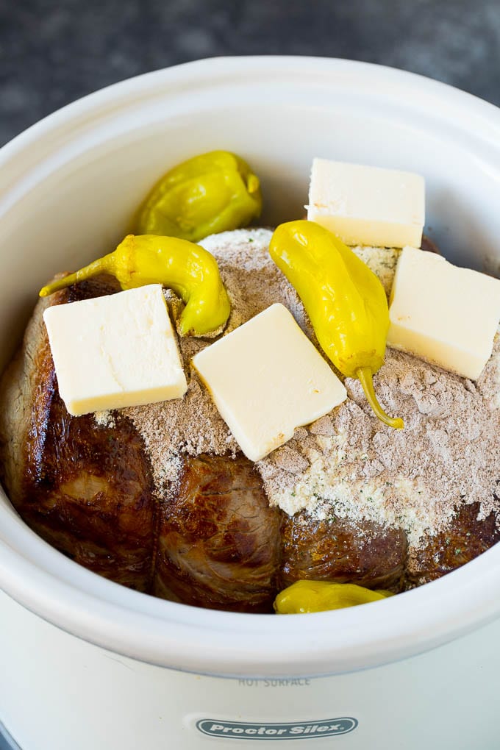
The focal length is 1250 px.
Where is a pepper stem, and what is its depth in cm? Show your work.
Position in the image: (78, 276)
Edges: (39, 293), (112, 262)
Size in pixels = √((112 - 39)² + (293 - 262)²) = 79 px
Actual size ≈ 2.6 cm
Depth = focal length · actual size / size in pixels = 1250 · 2.6 / 79 = 41.1 cm
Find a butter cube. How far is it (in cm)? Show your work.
Position in the image: (268, 380)
Edges: (245, 323), (290, 437)
Size in pixels = √((290 - 245)² + (437 - 323)²) = 123 px
Actual size ≈ 3.8 cm
Depth = focal length · actual size / size in pixels = 1250 · 3.8 / 123 = 38.6 cm
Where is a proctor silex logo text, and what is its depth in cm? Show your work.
Position in the image: (276, 728)
Edges: (199, 729), (356, 725)
Size in pixels = √((356 - 199)² + (729 - 725)²) = 157 px
Actual size ≈ 4.4 cm
Depth = focal length · actual size / size in pixels = 1250 · 4.4 / 157 = 35.0 cm
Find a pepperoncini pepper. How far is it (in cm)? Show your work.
Position in the image: (337, 301)
Edges: (295, 222), (402, 426)
Size in pixels = √((402 - 295)² + (426 - 222)²) = 230 px
Actual size ≈ 7.3 cm
Depth = focal length · actual size / size in pixels = 1250 · 7.3 / 230 = 39.7 cm
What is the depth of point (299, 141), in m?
0.474
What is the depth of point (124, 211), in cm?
47.6
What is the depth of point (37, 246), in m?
0.445
